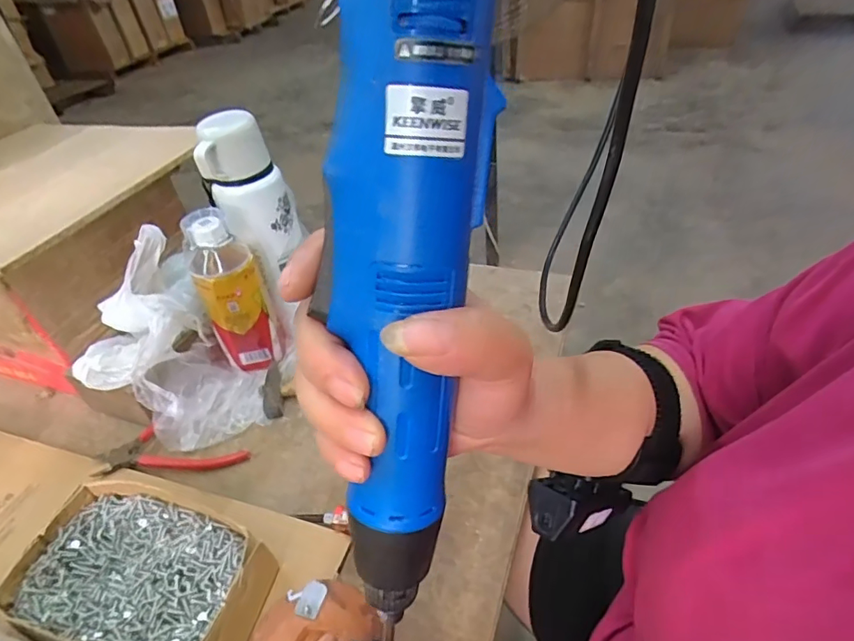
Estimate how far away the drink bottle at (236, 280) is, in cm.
55.1
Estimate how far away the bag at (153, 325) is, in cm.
53.0
